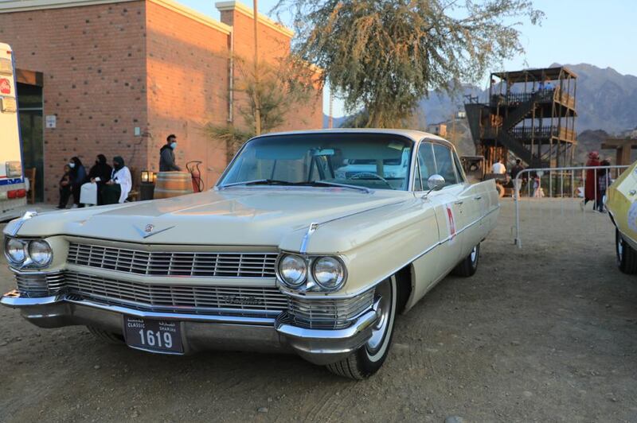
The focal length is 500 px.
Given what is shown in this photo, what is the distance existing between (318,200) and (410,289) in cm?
86

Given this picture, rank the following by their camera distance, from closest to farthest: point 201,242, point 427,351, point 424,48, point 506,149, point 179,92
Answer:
point 201,242
point 427,351
point 424,48
point 179,92
point 506,149

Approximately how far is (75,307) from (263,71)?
47.0 ft

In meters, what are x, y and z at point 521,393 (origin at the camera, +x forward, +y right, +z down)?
(2.83, 1.15, 1.03)

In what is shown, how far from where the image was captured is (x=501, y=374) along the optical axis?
3072mm

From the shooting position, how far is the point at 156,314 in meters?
2.55

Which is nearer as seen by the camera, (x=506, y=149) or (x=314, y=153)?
(x=314, y=153)

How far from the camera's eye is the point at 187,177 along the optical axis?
8.35m

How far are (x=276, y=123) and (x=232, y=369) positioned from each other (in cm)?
1483

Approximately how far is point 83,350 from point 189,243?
168 centimetres

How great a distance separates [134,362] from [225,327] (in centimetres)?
121

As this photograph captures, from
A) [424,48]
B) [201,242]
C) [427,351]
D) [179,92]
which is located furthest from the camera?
[179,92]

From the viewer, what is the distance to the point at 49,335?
151 inches

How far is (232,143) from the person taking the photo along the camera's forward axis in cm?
1642

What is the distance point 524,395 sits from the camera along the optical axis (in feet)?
9.19

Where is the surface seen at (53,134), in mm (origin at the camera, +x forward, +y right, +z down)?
(14242, -7576, -2199)

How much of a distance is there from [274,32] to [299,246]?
18476 millimetres

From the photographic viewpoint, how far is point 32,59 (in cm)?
1425

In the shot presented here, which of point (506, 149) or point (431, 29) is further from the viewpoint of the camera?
point (506, 149)

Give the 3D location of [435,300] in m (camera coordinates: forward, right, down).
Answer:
(4.70, 1.10, 0.85)

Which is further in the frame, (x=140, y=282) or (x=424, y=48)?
(x=424, y=48)

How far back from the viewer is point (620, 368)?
3.17m

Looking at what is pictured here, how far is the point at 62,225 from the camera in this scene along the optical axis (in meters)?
2.90
